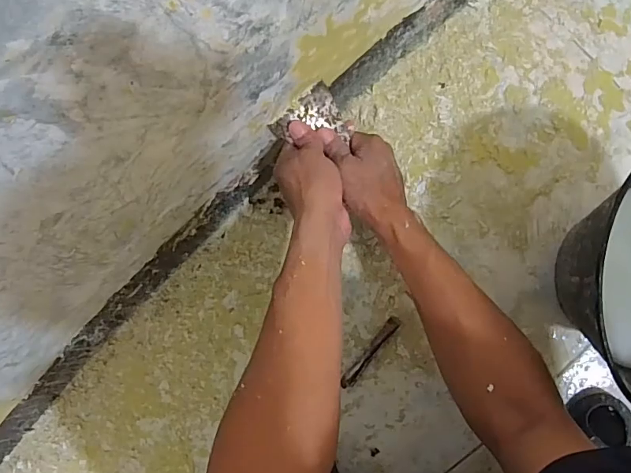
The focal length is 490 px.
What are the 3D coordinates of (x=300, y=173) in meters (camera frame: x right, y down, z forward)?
(-0.013, -0.055, 0.423)

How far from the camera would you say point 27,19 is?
0.172 meters

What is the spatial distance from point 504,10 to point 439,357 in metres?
0.450

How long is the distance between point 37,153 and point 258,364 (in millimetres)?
217

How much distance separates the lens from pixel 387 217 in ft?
1.490

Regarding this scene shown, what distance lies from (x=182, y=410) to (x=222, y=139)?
38.3cm

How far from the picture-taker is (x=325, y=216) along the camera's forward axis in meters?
0.412

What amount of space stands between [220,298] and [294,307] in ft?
0.829

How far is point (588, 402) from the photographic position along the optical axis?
1.643ft

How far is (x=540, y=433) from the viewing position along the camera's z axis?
327 millimetres

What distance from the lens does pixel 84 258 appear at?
39.9cm

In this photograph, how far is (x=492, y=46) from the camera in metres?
0.554

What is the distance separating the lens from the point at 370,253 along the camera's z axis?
0.574 m

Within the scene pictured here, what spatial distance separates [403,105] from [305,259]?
10.96 inches

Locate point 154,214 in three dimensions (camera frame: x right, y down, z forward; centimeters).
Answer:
(-15.2, -2.2, 44.0)

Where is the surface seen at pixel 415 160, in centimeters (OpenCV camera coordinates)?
(12.0, -9.1, 56.8)

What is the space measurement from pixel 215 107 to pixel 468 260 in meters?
0.344

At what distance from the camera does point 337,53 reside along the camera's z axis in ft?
1.437
